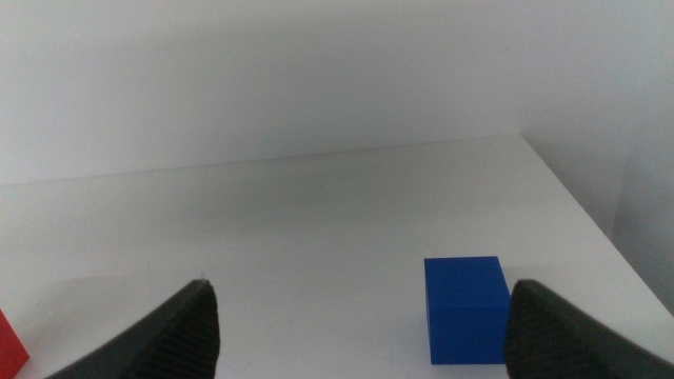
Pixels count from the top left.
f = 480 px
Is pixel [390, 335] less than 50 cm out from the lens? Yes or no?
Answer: yes
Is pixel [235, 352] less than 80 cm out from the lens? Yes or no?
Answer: yes
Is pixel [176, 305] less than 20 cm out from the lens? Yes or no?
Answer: yes
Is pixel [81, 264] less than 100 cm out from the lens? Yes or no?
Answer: yes
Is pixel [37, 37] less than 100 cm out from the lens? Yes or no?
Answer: yes
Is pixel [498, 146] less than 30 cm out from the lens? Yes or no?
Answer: no
